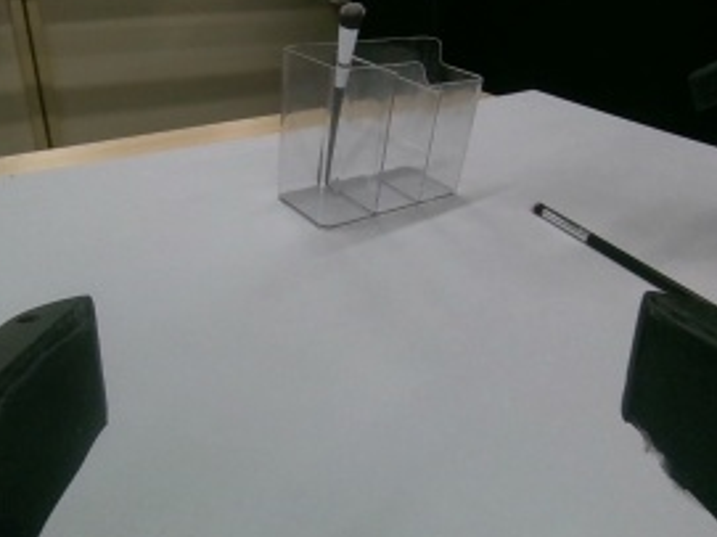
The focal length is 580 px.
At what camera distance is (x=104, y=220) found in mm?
345

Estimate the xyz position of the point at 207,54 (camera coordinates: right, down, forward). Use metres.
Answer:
(-0.419, -0.593, 1.567)

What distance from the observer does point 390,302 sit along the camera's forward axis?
1.010 ft

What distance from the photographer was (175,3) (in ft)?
4.737

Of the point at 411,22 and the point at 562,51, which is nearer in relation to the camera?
the point at 562,51

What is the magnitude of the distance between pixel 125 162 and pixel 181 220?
0.103 metres

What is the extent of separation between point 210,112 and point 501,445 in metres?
1.601

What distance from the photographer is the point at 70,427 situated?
7.8 cm

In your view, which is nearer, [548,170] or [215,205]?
[215,205]

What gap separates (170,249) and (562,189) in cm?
30.7

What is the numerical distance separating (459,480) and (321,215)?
19.4cm

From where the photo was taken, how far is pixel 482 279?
0.338m

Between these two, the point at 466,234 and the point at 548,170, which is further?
the point at 548,170

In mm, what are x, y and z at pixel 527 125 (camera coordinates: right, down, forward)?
(170, -145, 602)

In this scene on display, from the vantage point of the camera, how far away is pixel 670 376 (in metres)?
0.082

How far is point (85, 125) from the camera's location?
4.697 ft

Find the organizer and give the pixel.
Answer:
(382, 128)

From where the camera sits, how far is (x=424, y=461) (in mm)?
220
